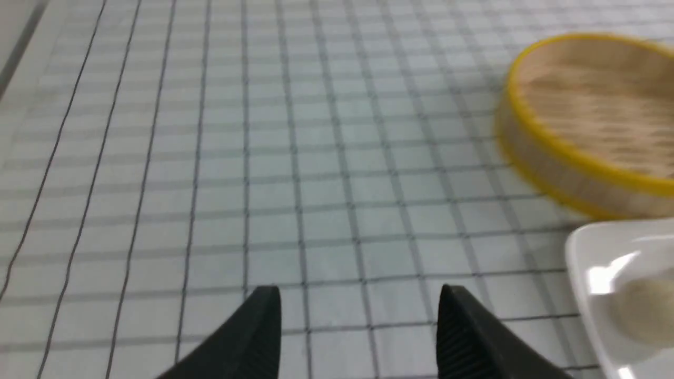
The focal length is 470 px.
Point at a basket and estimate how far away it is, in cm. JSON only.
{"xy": [586, 111], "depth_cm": 47.4}
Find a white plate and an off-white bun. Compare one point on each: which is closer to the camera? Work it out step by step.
White plate: at (618, 251), depth: about 39.2 cm
Off-white bun: at (644, 298), depth: about 33.5 cm
Compare the depths: 33.5 < 39.2
Closer to the camera: off-white bun
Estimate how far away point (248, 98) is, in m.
0.528
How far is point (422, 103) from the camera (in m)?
0.527
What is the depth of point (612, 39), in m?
0.512
